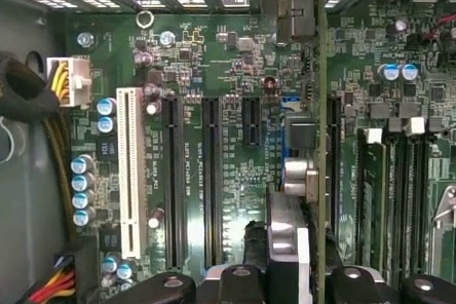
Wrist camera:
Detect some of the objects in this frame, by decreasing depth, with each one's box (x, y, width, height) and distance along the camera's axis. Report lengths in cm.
black PCIe slot: [387, 136, 24, 153], 21.5 cm
black PCIe slot: [161, 97, 26, 171], 21.1 cm
black PCIe slot: [408, 137, 21, 138], 21.0 cm
black PCIe slot: [202, 98, 22, 170], 20.5 cm
blue capacitor: [73, 207, 23, 20], 20.5 cm
black PCIe slot: [327, 96, 15, 140], 20.5 cm
black RAM slot: [242, 97, 19, 50], 20.4 cm
blue capacitor: [71, 174, 22, 18], 20.4 cm
blue capacitor: [97, 98, 19, 18], 20.3 cm
blue capacitor: [97, 116, 18, 18], 20.3 cm
white PCI slot: [116, 87, 31, 172], 19.7 cm
red wire: [30, 272, 44, 31], 17.3 cm

